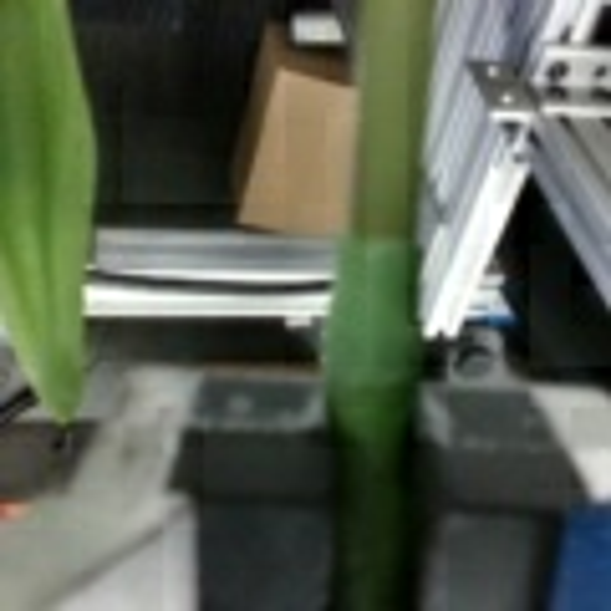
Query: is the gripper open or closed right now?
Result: it looks partly open, with the green stem between its two jaws.
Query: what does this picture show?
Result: a close-up of a green plant stem between the jaws of a gripper, with a leaf, metal framing and a cardboard box around it.
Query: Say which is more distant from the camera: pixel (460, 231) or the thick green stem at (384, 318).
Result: pixel (460, 231)
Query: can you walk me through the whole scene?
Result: a thick green stem runs up the middle of the view, between two dark gripper jaws at the bottom, and a long green leaf hangs down on the left. behind it there are silver metal frame bars, a black cable and a brown cardboard box against a dark background.
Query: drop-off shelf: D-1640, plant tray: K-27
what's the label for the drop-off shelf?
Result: it's D-1640
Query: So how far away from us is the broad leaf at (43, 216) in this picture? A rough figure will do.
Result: 101 millimetres
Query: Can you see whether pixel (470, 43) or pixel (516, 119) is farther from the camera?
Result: pixel (470, 43)
